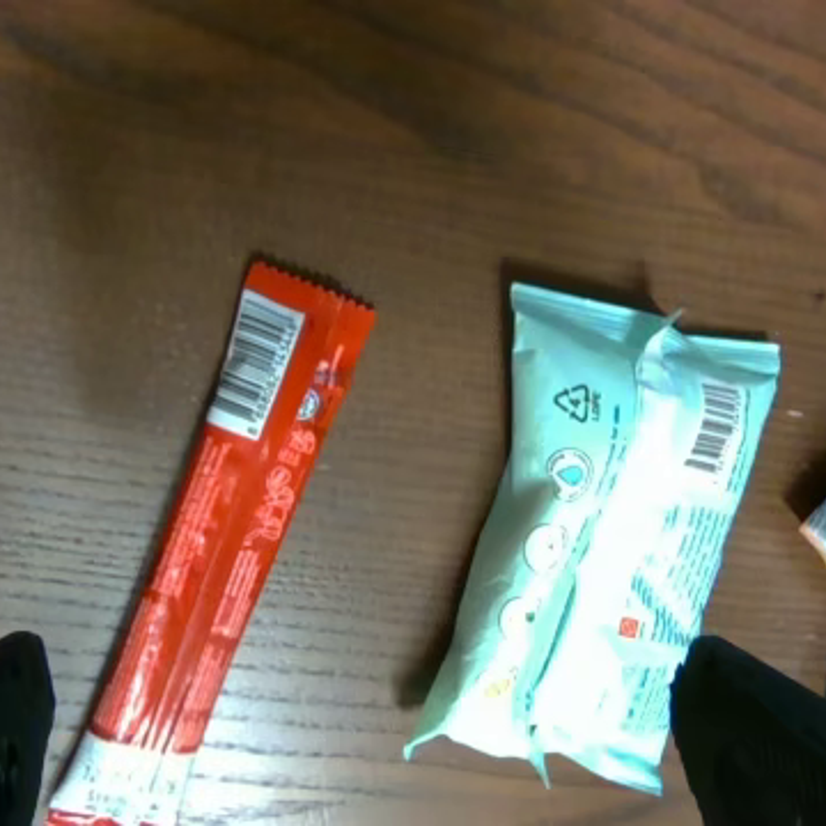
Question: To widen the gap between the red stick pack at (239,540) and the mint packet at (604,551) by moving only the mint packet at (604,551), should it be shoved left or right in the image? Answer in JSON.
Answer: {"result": "right"}

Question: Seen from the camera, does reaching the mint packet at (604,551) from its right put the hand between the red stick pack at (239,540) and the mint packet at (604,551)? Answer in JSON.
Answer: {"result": "no"}

